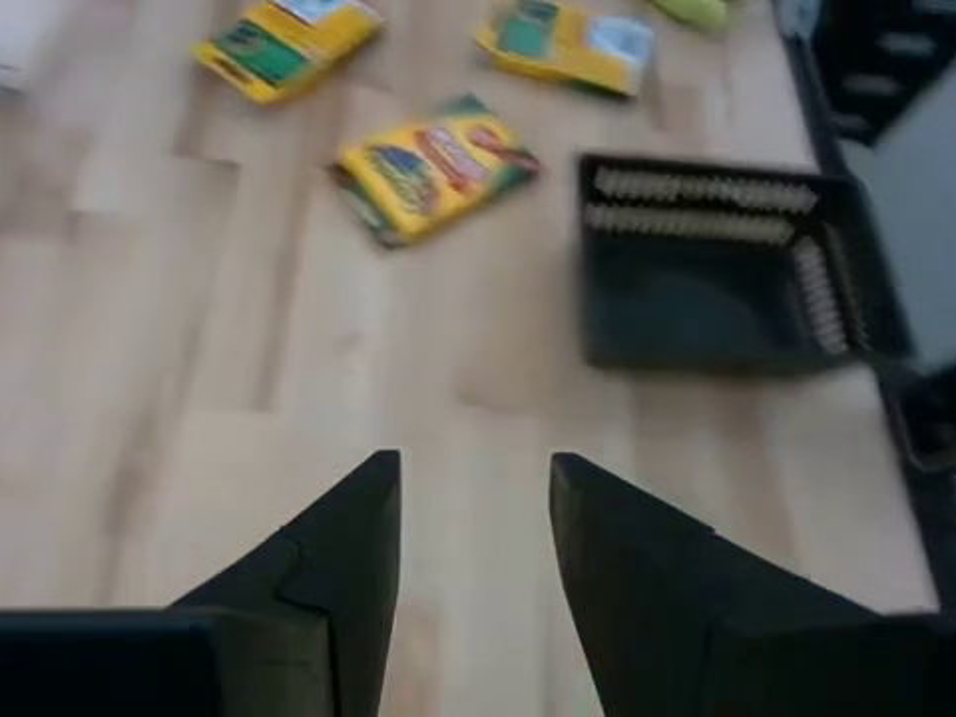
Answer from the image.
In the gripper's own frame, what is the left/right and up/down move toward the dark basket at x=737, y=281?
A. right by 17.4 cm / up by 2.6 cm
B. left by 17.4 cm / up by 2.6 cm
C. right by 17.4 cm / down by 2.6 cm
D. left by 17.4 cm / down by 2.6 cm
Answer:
C.
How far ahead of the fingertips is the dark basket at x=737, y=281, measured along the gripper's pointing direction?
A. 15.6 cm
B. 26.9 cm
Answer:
B.
